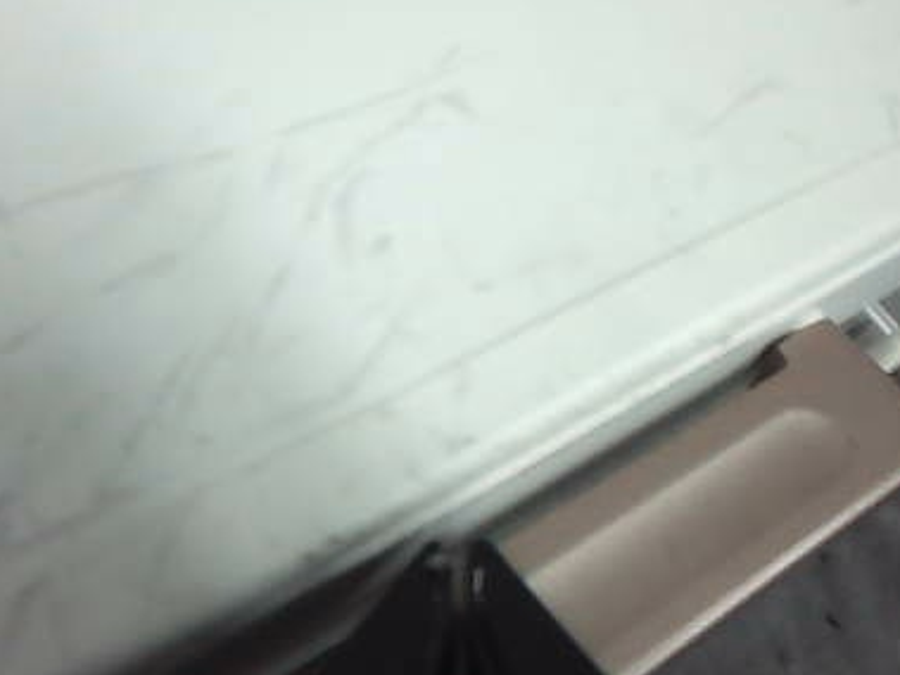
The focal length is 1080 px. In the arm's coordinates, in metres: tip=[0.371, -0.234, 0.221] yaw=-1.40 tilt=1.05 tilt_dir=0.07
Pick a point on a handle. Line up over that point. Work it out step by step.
Handle: pixel (739, 505)
Spot straight below the gripper: (459, 535)
Offset right in the image ≈ 0.038 m
Offset up in the image ≈ 0.008 m
Image right, in the arm's axes = (cos(yaw), sin(yaw)) = (cos(-1.40), sin(-1.40)) = (0.170, -0.985)
Image up, in the arm's axes = (-sin(yaw), cos(yaw)) = (0.985, 0.170)
Move = offset right × image right + offset up × image up = 0.038 × (0.170, -0.985) + 0.008 × (0.985, 0.170) = (0.014, -0.036) m
Target = tip + move = (0.371, -0.234) + (0.014, -0.036) = (0.385, -0.270) m
Distance to move = √(0.014² + (-0.036)²) = 0.039 m
Already lined up (within 0.02 m)? 0.039 ≥ 0.02, so no
